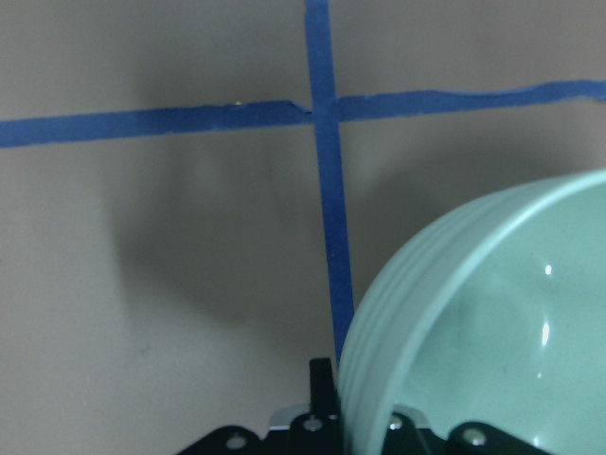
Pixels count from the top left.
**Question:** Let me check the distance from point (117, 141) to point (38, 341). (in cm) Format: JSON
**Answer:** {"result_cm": 8.4}

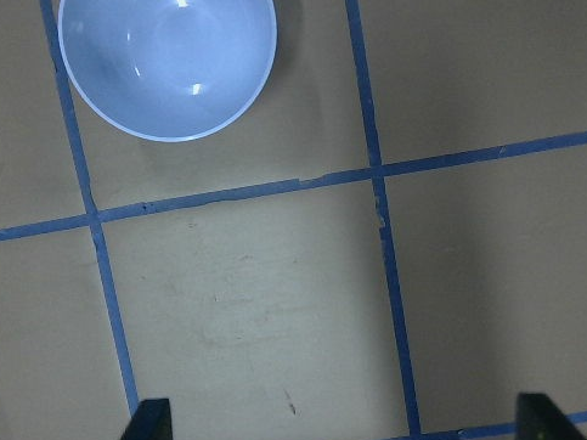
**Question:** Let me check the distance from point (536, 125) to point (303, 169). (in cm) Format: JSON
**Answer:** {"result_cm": 19.0}

